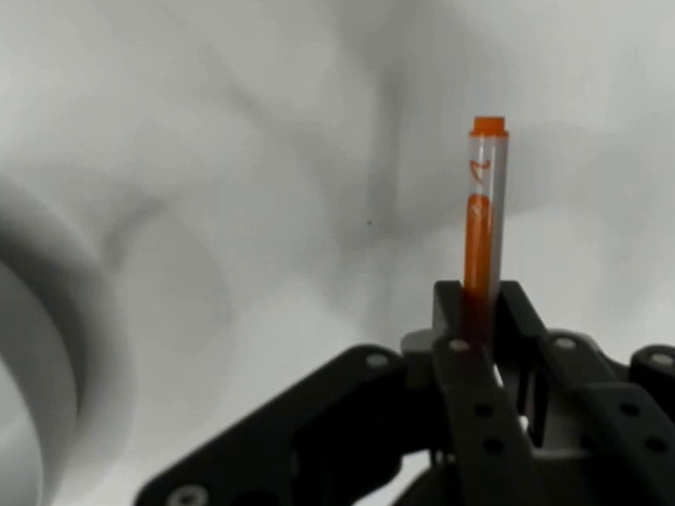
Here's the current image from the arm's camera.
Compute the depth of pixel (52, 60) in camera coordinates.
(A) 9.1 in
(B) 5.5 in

A

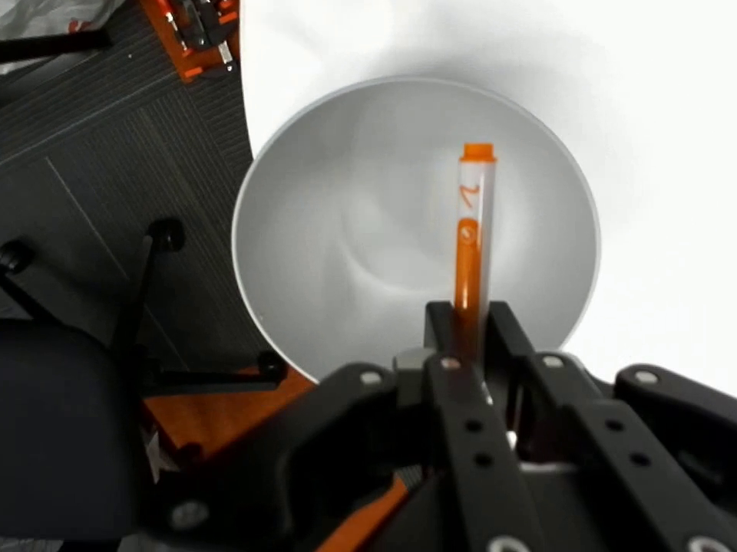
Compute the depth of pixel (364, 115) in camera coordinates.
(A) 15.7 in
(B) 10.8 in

B

